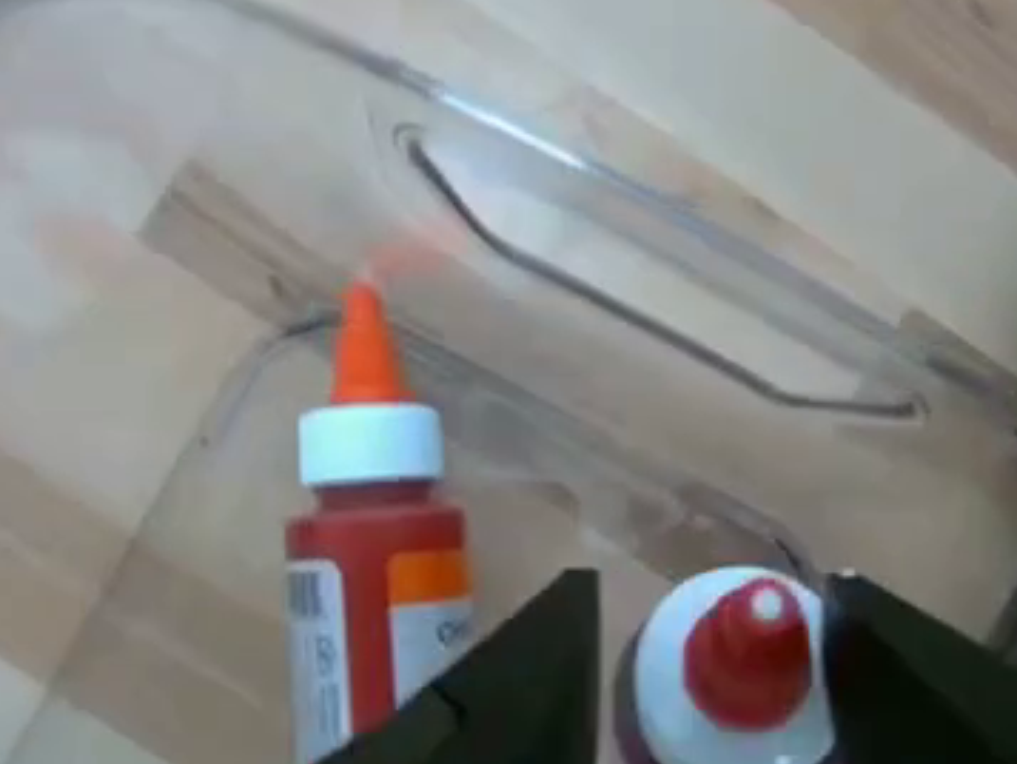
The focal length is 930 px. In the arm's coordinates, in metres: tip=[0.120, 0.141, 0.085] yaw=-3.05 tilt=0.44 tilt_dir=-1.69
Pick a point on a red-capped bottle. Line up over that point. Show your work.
Red-capped bottle: at (719, 702)
Where the gripper would land: (718, 609)
Gap right in the picture ≈ 0.000 m
Gap up in the picture ≈ -0.010 m
Picture right, in the arm's axes = (cos(yaw), sin(yaw)) = (cos(-3.05), sin(-3.05)) = (-0.996, -0.091)
Picture up, in the arm's axes = (-sin(yaw), cos(yaw)) = (0.091, -0.996)
Move = gap right × picture right + gap up × picture up = 0.000 × (-0.996, -0.091) + (-0.010) × (0.091, -0.996) = (-0.001, 0.010) m
Goal = tip + move = (0.120, 0.141) + (-0.001, 0.010) = (0.119, 0.151) m
Length of the move = √((-0.001)² + 0.010²) = 0.010 m
Already lined up (within 0.02 m)? 0.010 < 0.02, so yes
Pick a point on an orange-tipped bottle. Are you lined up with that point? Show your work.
Orange-tipped bottle: at (377, 531)
Where the gripper would land: (718, 609)
Gap right in the picture ≈ -0.051 m
Gap up in the picture ≈ 0.008 m
Picture right, in the arm's axes = (cos(yaw), sin(yaw)) = (cos(-3.05), sin(-3.05)) = (-0.996, -0.091)
Picture up, in the arm's axes = (-sin(yaw), cos(yaw)) = (0.091, -0.996)
Move = gap right × picture right + gap up × picture up = -0.051 × (-0.996, -0.091) + 0.008 × (0.091, -0.996) = (0.052, -0.003) m
Goal = tip + move = (0.120, 0.141) + (0.052, -0.003) = (0.172, 0.138) m
Length of the move = √(0.052² + (-0.003)²) = 0.052 m
Lined up (within 0.02 m)? 0.052 ≥ 0.02, so no
